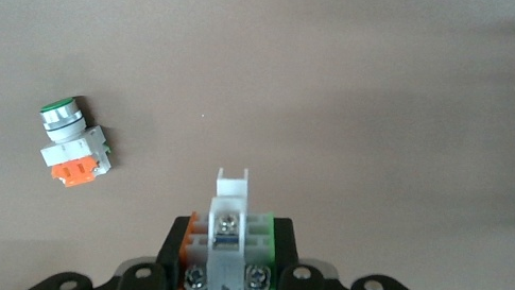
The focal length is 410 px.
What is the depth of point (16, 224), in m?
0.356
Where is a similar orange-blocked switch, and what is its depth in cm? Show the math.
Pixel: (76, 172)
Edge pixels: (54, 178), (97, 166)
Apparent size = √((97 − 54)² + (178 − 166)²) = 45 px
Physical size ≈ 3.4 cm
Depth = focal length × physical size ÷ apparent size = 410 × 3.4 ÷ 45 = 31.0 cm
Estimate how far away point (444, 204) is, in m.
0.341
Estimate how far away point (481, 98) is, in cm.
31.5
